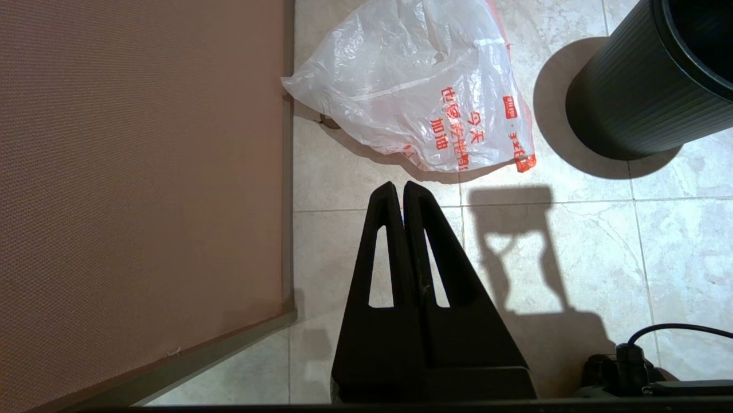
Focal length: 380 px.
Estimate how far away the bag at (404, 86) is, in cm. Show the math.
True size: about 37.7 cm
Edge pixels: (284, 86), (516, 86)
Size in pixels = 516 - 284 = 232 px
Depth = focal length * true size / size in pixels = 380 * 37.7 / 232 = 61.8 cm
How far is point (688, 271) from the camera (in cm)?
63.4
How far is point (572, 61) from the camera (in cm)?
71.4
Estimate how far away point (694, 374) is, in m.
0.608
